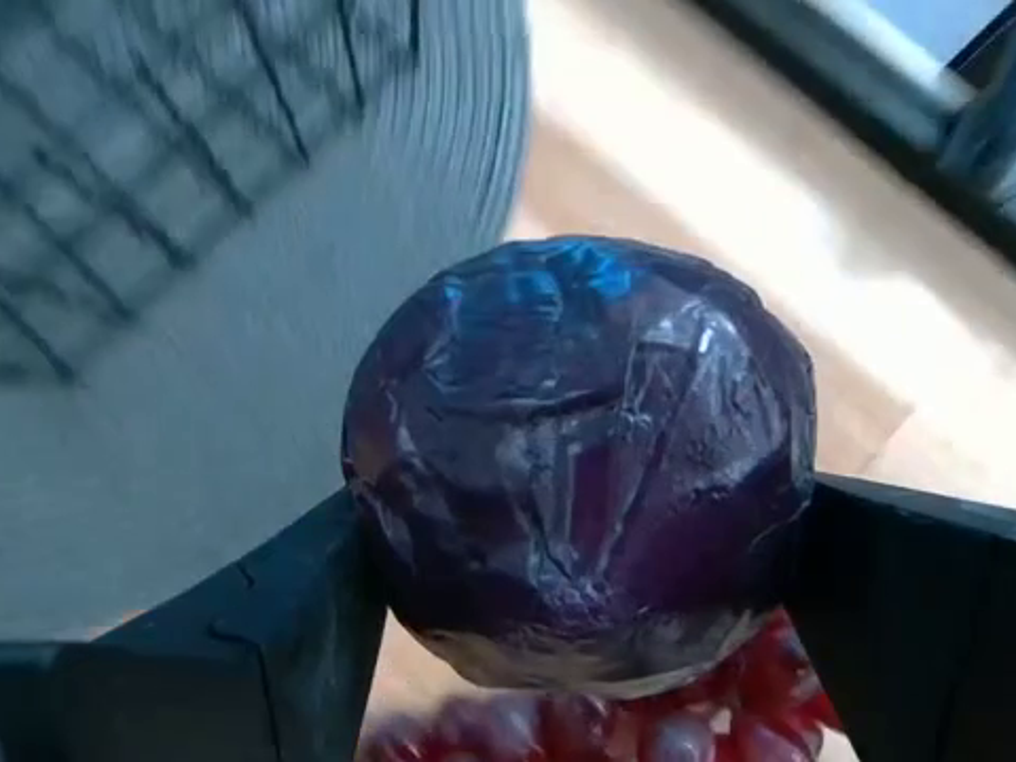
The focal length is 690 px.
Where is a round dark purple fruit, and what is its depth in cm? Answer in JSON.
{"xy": [581, 454], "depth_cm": 7.6}
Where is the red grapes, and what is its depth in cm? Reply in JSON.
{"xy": [665, 729], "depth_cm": 16.7}
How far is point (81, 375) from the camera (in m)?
0.218
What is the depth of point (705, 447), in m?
0.078
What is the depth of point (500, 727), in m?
0.175
